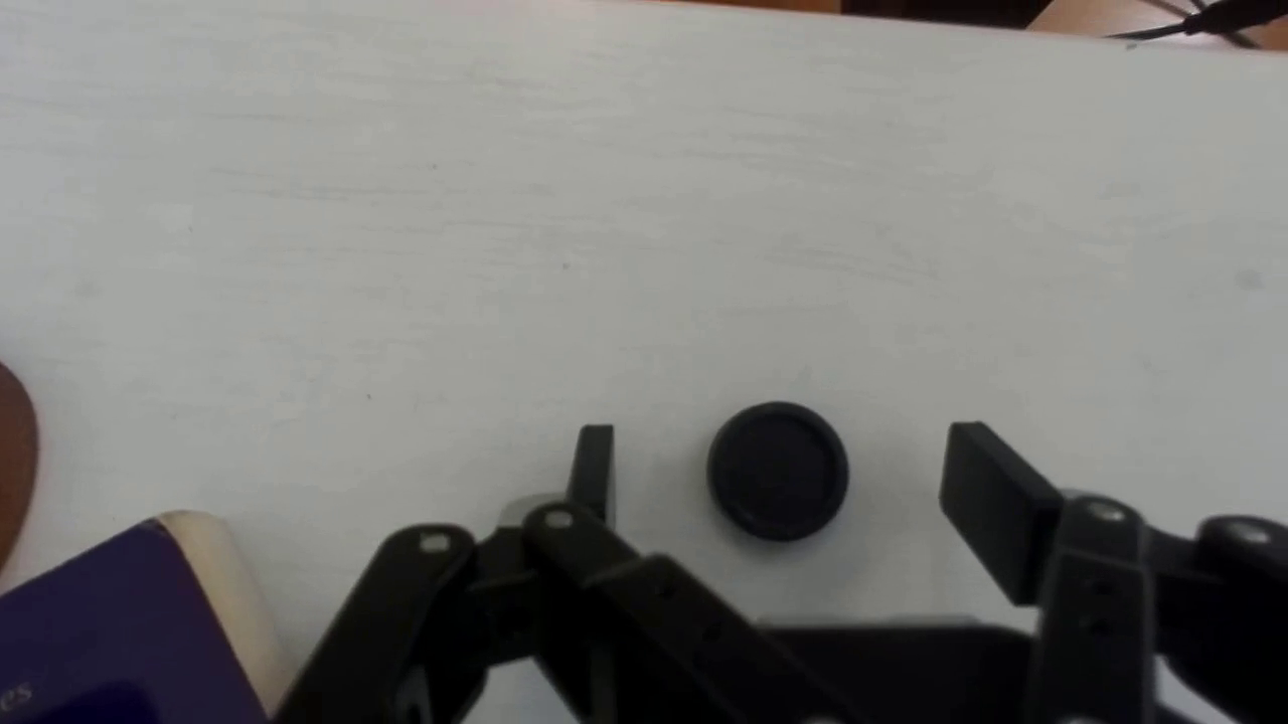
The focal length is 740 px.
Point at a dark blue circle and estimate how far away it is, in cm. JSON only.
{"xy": [779, 471], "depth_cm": 16.6}
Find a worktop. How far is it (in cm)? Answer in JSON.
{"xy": [403, 252], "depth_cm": 17.2}
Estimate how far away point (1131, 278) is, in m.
0.188
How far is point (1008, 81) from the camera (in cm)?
19.4
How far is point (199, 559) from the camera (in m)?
0.134
